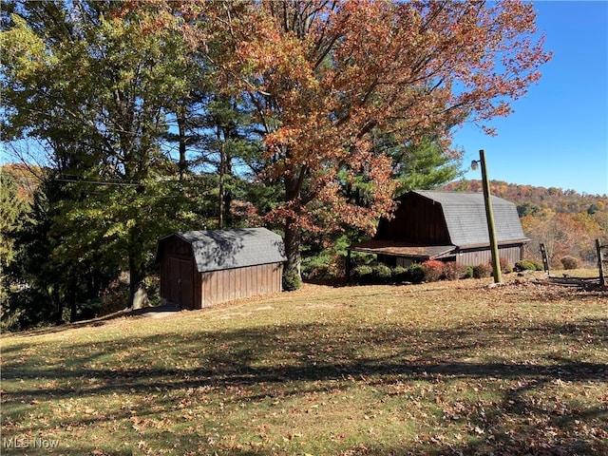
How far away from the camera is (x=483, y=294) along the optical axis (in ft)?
51.1

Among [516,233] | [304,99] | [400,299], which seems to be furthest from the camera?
[516,233]

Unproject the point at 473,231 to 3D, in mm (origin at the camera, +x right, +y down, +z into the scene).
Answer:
(11833, 232, 26641)

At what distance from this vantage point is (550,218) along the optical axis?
6894 centimetres

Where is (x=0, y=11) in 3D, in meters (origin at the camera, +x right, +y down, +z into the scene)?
(-15.94, -11.35, 20.05)

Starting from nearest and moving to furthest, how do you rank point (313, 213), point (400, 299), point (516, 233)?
point (400, 299)
point (313, 213)
point (516, 233)

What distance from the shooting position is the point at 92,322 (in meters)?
20.5

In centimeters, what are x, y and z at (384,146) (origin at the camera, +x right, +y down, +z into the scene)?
(704, -712, 3347)

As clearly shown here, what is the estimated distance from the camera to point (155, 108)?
22.8 meters

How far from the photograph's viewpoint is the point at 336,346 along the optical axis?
31.5 ft

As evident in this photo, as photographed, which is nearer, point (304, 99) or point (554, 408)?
point (554, 408)

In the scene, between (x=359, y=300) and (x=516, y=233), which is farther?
(x=516, y=233)

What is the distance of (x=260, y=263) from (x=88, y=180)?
10.8m

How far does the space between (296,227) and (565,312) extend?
14.4 m

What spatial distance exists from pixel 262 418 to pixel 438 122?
21.5 metres

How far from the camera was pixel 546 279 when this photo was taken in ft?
61.2

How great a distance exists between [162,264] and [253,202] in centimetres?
852

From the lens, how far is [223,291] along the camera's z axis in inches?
776

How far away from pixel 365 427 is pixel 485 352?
4088mm

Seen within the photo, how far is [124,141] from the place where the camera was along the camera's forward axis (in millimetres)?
21969

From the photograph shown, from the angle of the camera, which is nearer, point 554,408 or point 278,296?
point 554,408

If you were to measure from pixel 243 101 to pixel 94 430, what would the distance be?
22.6m

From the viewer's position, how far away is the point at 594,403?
5.97 metres
